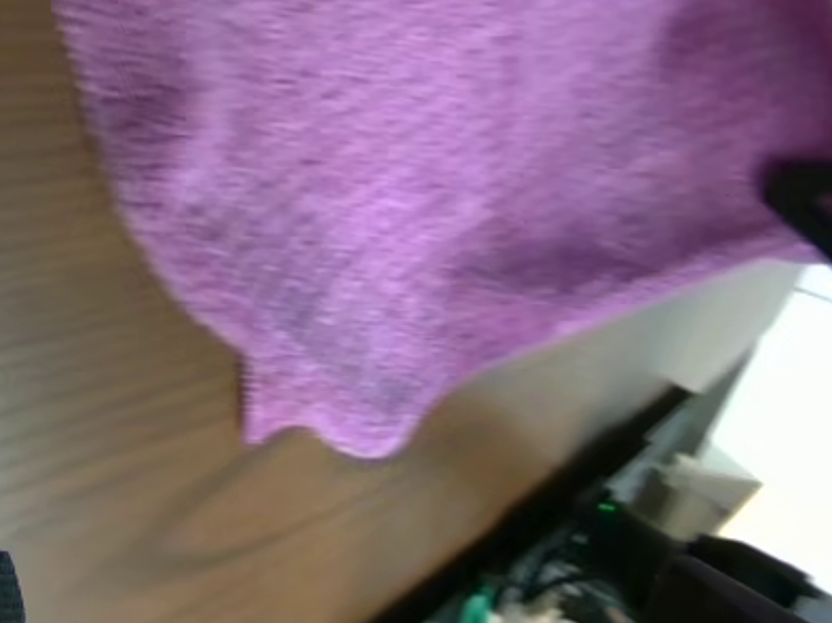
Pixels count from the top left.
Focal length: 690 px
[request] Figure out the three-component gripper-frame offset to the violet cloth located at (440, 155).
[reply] 3.6 centimetres right; 3.2 centimetres up; 14.8 centimetres forward
